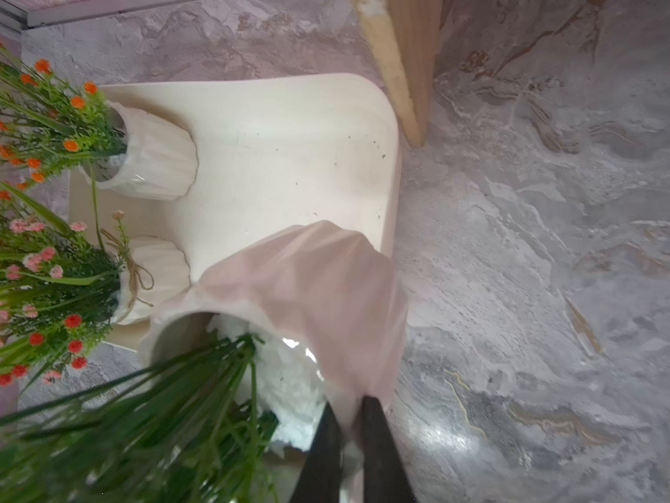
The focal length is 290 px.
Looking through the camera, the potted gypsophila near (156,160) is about 12.5 inches away.
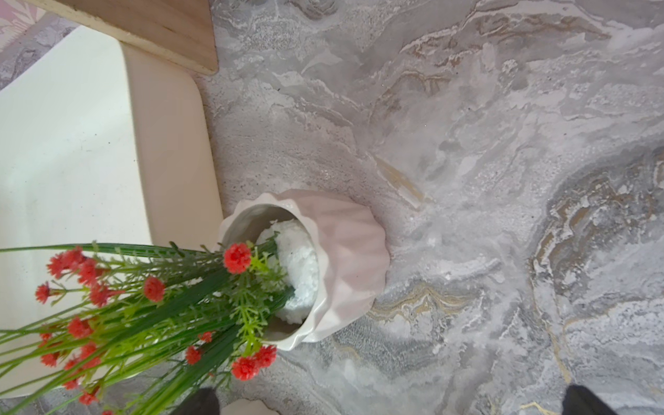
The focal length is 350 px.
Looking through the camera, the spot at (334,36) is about 11.1 inches away.
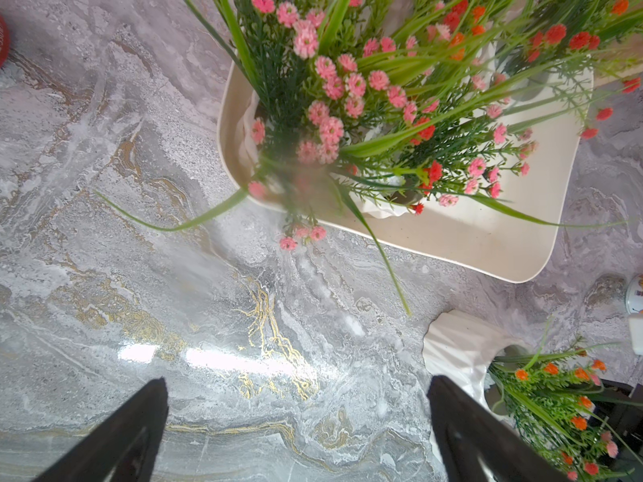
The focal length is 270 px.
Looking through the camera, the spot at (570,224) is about 17.6 inches away.
